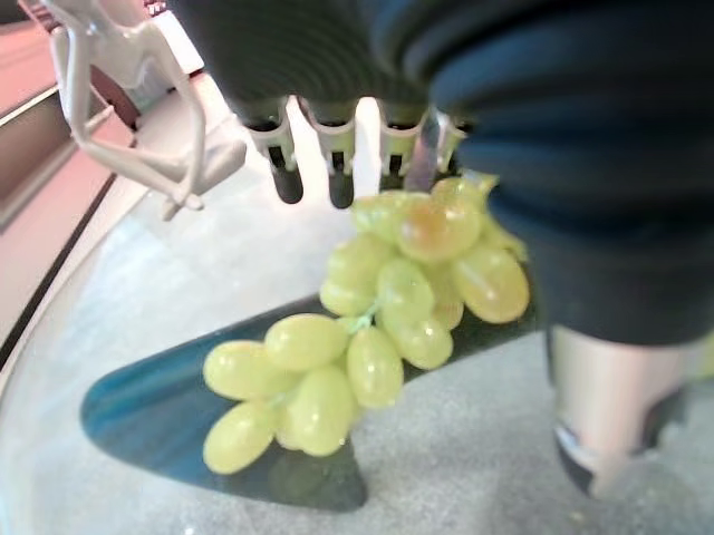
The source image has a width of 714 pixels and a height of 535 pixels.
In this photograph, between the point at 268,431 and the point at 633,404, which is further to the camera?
the point at 268,431

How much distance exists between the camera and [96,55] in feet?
0.960

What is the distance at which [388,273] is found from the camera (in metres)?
0.117

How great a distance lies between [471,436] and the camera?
0.414 ft

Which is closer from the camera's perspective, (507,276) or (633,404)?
(633,404)

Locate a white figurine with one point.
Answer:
(122, 67)

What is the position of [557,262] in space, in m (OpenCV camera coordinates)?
(0.030, -0.004, 0.055)

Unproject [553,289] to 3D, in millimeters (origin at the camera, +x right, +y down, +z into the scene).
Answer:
(32, 0, 61)

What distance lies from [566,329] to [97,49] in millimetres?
406

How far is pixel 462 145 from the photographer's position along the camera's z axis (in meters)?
0.060

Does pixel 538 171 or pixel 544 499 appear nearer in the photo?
pixel 538 171

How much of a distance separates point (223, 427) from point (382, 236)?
8.8cm

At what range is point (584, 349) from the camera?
0.211ft

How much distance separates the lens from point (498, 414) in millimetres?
125

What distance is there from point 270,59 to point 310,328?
0.255 feet

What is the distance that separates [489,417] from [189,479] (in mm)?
137

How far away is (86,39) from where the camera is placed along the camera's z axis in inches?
11.08

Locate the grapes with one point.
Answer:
(378, 323)

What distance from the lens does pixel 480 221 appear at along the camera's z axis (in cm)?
11.3
